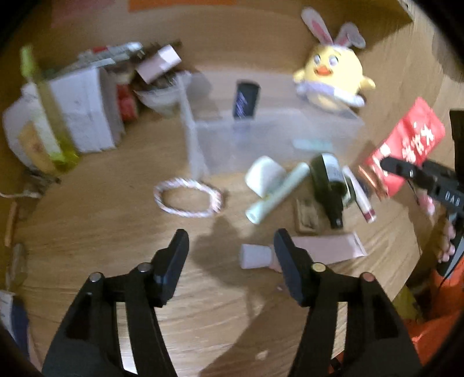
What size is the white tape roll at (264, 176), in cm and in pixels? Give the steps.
True size ≈ 3.8 cm
Opposite edges: (252, 190), (276, 162)
Size in the image = sqrt((276 - 252)^2 + (190 - 162)^2) = 37 px
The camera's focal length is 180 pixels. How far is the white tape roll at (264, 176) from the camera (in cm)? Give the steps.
Depth = focal length * true size / size in the image = 180 * 3.8 / 37 = 18.5 cm
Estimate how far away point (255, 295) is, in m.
0.131
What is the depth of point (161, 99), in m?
0.255
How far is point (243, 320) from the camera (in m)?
0.116
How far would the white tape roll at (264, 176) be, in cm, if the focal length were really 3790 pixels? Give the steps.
Depth = focal length * true size / size in the image = 3790 * 3.8 / 37 = 389.2 cm
